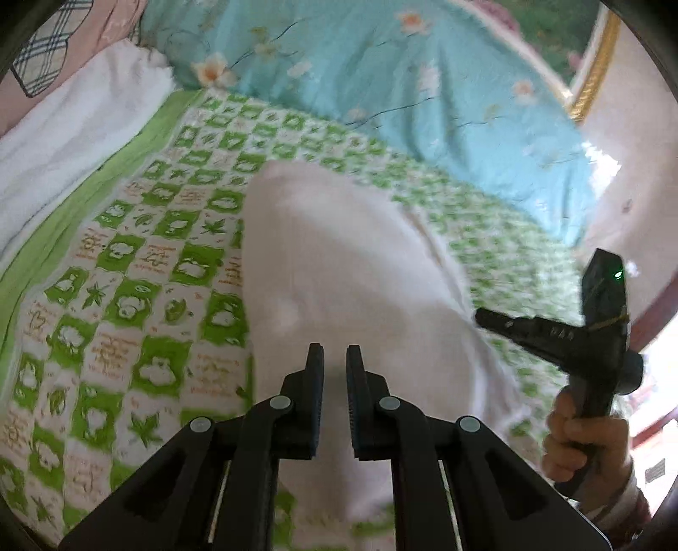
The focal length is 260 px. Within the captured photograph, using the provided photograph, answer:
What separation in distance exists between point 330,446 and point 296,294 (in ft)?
0.30

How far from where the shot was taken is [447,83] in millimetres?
366

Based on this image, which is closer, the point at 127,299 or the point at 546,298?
the point at 127,299

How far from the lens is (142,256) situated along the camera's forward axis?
0.19 metres

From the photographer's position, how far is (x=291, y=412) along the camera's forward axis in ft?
0.24

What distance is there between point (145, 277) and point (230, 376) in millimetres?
111

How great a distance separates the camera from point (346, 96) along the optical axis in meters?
0.40

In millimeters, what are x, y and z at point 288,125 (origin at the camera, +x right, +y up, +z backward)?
(-79, 279, -394)

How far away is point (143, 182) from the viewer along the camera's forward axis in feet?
0.78

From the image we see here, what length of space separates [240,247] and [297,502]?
0.22 metres

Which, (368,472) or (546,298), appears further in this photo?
(546,298)

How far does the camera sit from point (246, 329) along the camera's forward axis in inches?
7.54

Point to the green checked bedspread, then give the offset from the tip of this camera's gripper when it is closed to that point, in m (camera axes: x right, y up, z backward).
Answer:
(140, 263), offset (-0.168, 0.054, -0.052)

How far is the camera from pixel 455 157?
48.9 centimetres

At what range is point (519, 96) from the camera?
1.230ft

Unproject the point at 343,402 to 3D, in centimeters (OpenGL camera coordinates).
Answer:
(0.5, -6.3, -13.0)

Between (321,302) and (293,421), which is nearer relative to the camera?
(293,421)

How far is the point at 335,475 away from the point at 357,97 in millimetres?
546
